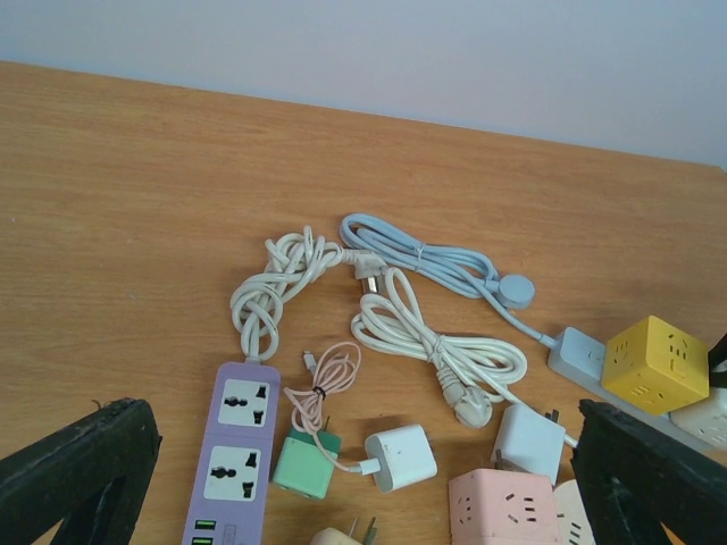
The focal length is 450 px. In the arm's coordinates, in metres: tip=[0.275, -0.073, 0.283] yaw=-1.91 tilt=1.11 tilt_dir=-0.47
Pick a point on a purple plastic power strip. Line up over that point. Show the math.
Purple plastic power strip: at (234, 447)
Where the gripper would land: (262, 542)
Offset right in the picture ≈ -0.030 m
Offset up in the picture ≈ 0.055 m
Picture right, in the arm's axes = (cos(yaw), sin(yaw)) = (cos(-1.91), sin(-1.91)) = (-0.333, -0.943)
Picture up, in the arm's axes = (-sin(yaw), cos(yaw)) = (0.943, -0.333)
Move = offset right · picture right + offset up · picture up = -0.030 · (-0.333, -0.943) + 0.055 · (0.943, -0.333) = (0.062, 0.010) m
New position = tip + move = (0.275, -0.073) + (0.062, 0.010) = (0.337, -0.063) m
Length of the move = √(0.062² + 0.010²) = 0.063 m
Already lined up (within 0.02 m)? 0.063 ≥ 0.02, so no
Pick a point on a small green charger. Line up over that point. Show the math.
Small green charger: at (303, 469)
Where the gripper would land: (262, 542)
Offset right in the picture ≈ 0.021 m
Offset up in the picture ≈ 0.045 m
Picture right, in the arm's axes = (cos(yaw), sin(yaw)) = (cos(-1.91), sin(-1.91)) = (-0.333, -0.943)
Picture up, in the arm's axes = (-sin(yaw), cos(yaw)) = (0.943, -0.333)
Move = offset right · picture right + offset up · picture up = 0.021 · (-0.333, -0.943) + 0.045 · (0.943, -0.333) = (0.035, -0.035) m
New position = tip + move = (0.275, -0.073) + (0.035, -0.035) = (0.310, -0.108) m
Length of the move = √(0.035² + (-0.035)²) = 0.049 m
Already lined up (within 0.02 m)? 0.049 ≥ 0.02, so no
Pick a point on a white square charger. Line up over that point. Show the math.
White square charger: at (399, 458)
Where the gripper would land: (262, 542)
Offset right in the picture ≈ 0.091 m
Offset up in the picture ≈ 0.057 m
Picture right, in the arm's axes = (cos(yaw), sin(yaw)) = (cos(-1.91), sin(-1.91)) = (-0.333, -0.943)
Picture up, in the arm's axes = (-sin(yaw), cos(yaw)) = (0.943, -0.333)
Move = offset right · picture right + offset up · picture up = 0.091 · (-0.333, -0.943) + 0.057 · (0.943, -0.333) = (0.023, -0.105) m
New position = tip + move = (0.275, -0.073) + (0.023, -0.105) = (0.298, -0.178) m
Length of the move = √(0.023² + (-0.105)²) = 0.107 m
Already lined up (within 0.02 m)? 0.107 ≥ 0.02, so no
